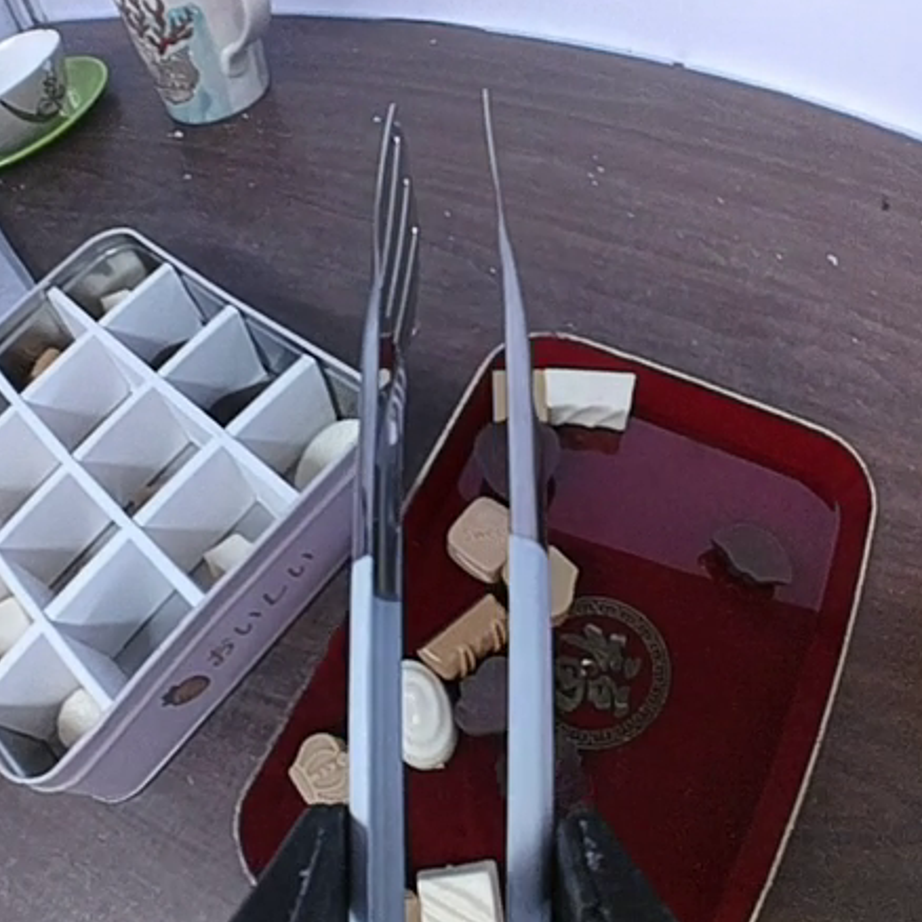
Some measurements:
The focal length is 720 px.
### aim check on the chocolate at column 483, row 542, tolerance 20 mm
no

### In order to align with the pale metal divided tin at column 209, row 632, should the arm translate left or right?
left

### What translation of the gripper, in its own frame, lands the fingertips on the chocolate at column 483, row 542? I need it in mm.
13 mm to the right, then 45 mm down, then 159 mm forward

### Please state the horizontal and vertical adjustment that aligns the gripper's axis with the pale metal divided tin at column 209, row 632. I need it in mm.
75 mm to the left, then 51 mm down

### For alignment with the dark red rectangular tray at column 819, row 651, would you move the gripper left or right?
right

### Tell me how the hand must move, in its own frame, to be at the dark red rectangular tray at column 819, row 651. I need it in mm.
136 mm to the right, then 70 mm down, then 118 mm forward

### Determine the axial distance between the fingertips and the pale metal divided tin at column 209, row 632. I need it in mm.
around 111 mm

